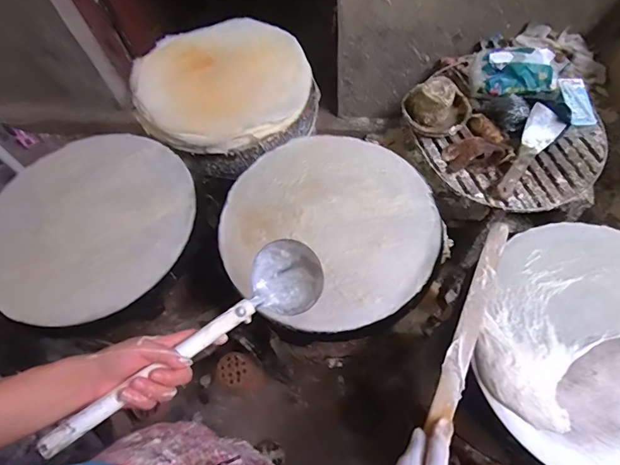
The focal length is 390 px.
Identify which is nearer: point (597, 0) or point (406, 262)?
point (406, 262)

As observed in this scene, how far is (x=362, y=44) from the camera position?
1414 millimetres

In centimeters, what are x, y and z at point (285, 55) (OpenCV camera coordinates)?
(-5.8, -42.9, 97.1)

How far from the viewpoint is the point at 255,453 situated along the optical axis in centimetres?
76.6

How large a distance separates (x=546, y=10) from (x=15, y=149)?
255.2cm

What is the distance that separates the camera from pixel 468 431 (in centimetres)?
80.6

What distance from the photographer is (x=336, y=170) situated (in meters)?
0.727

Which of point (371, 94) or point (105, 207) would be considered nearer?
point (105, 207)

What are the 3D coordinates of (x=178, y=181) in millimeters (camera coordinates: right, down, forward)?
(-251, -97, 762)

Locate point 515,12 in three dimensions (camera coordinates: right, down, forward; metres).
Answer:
(0.652, -0.697, 1.256)

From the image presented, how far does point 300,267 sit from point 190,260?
29.0 cm

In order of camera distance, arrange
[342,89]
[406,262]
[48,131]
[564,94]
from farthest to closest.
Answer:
[48,131] → [342,89] → [564,94] → [406,262]

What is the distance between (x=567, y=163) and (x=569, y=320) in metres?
0.356

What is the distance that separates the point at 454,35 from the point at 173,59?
95.9cm

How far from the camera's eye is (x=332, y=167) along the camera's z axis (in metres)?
0.730

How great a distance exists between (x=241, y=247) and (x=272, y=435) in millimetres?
875

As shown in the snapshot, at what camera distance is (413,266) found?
2.097 feet

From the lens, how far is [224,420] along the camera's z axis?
1.285 m

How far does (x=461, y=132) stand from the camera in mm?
807

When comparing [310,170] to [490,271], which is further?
[310,170]

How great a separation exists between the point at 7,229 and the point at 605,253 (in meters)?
1.056

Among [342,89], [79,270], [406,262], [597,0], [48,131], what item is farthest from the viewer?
[48,131]

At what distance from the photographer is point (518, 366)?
537mm
